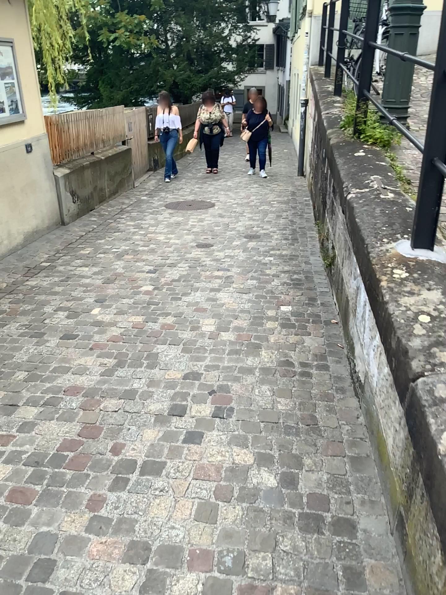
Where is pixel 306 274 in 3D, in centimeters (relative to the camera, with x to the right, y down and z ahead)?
(71, -14, 416)

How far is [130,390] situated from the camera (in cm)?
255

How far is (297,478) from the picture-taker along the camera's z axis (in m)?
1.94

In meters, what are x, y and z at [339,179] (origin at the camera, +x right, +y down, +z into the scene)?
(0.70, -0.67, 2.97)

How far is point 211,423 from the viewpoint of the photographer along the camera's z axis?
2285mm

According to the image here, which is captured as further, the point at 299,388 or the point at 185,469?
the point at 299,388

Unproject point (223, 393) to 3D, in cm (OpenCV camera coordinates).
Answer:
(0, 52, 252)

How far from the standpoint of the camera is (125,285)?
13.1 feet

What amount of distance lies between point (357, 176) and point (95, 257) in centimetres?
276

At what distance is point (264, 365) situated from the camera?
9.12 ft

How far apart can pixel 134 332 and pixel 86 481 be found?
52.5 inches

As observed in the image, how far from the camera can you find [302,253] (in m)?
4.70

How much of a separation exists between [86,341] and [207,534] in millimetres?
1668

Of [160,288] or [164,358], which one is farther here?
[160,288]

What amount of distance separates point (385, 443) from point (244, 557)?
739 millimetres

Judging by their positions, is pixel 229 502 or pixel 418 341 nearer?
pixel 418 341

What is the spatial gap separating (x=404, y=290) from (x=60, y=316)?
97.0 inches

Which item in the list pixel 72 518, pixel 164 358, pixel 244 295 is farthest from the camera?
pixel 244 295

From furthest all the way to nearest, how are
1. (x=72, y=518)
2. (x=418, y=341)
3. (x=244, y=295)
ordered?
1. (x=244, y=295)
2. (x=72, y=518)
3. (x=418, y=341)

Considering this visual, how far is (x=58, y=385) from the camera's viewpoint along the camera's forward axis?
259cm

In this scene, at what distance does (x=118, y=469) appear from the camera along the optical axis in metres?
2.00

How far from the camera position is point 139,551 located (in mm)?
1639

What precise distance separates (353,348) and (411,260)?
1089mm
